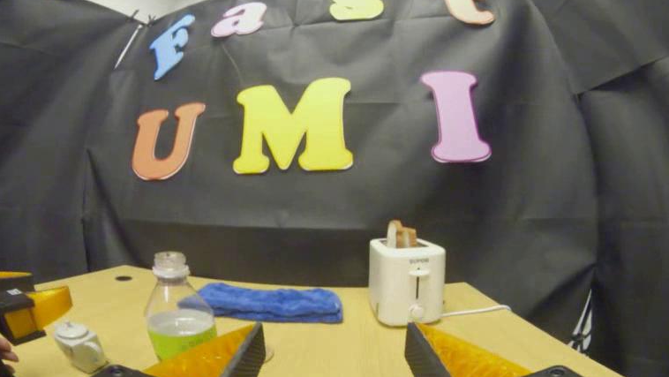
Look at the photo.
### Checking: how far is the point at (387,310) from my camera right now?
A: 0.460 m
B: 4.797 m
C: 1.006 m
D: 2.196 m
A

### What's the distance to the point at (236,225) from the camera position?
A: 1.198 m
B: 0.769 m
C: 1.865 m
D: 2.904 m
B

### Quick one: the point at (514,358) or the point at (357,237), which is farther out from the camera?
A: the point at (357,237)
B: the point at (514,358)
A

